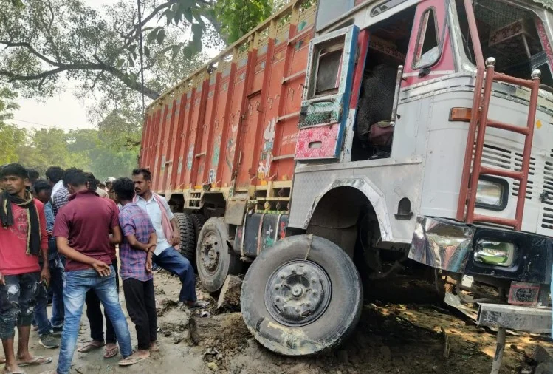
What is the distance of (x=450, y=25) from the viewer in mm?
2727

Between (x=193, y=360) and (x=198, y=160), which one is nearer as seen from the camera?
(x=193, y=360)

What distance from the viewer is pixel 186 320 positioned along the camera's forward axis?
4.24 metres

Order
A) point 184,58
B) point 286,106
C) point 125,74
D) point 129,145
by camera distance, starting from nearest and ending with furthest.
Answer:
point 184,58, point 125,74, point 286,106, point 129,145

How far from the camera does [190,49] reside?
229 cm

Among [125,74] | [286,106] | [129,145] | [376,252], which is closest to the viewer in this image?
[125,74]

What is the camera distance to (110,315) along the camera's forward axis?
3146 mm

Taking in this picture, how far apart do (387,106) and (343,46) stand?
642 mm

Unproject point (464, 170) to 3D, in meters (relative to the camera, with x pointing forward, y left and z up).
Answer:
(2.38, -1.09, 0.10)

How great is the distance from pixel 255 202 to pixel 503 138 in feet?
8.88

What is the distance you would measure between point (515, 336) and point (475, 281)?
2.15 metres

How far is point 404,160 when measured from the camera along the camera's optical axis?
2777mm

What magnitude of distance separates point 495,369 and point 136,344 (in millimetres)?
2827

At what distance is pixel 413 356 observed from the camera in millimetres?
3379

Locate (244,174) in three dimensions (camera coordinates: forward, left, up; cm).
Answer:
(501, 39, 15)

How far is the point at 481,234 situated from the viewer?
2.37m

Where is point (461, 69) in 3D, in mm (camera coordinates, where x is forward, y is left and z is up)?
(2574, -1154, 731)

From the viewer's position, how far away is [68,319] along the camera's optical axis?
9.55ft

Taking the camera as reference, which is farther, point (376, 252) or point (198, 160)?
point (198, 160)

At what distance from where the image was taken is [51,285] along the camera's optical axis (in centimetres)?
407

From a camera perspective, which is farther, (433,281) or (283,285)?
(433,281)

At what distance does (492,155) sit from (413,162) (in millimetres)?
461

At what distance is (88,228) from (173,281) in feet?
10.9
